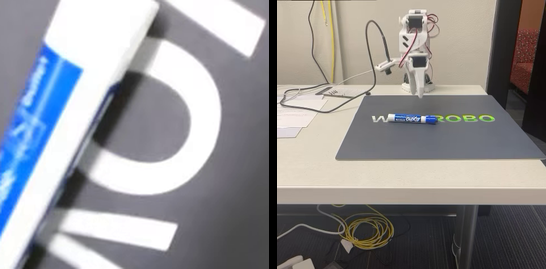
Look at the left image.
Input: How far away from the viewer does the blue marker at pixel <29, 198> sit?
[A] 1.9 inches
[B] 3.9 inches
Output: B
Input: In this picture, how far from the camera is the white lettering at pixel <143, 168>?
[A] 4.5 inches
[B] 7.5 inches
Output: A
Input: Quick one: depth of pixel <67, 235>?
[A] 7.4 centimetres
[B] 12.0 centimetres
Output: B
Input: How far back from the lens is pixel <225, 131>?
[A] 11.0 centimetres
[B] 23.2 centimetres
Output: A
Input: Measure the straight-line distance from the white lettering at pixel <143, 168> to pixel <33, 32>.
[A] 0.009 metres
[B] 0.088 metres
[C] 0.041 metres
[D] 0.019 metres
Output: C
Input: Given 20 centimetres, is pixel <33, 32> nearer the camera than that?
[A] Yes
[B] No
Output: A
